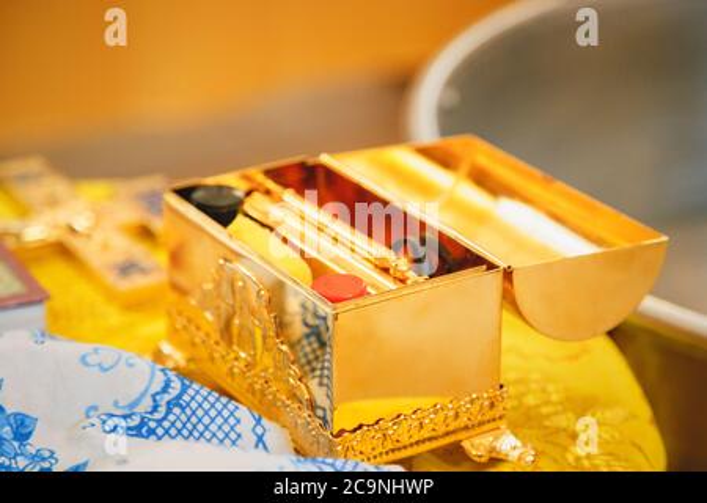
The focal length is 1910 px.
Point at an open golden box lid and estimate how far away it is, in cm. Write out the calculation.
Pixel: (522, 230)
Edge pixels: (324, 157), (641, 296)
Size in the image = sqrt((641 - 324)^2 + (296 - 157)^2) = 346 px
True size: about 14.5 cm
Depth = focal length * true size / size in the image = 1910 * 14.5 / 346 = 80.0 cm
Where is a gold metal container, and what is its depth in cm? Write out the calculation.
Pixel: (402, 316)
Edge pixels: (172, 326), (662, 255)
Size in the image = sqrt((662 - 172)^2 + (326 - 255)^2) = 495 px
True size: about 20.0 cm
Depth = focal length * true size / size in the image = 1910 * 20.0 / 495 = 77.2 cm
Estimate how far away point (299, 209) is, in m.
0.809
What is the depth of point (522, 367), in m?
0.876
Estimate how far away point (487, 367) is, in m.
0.766
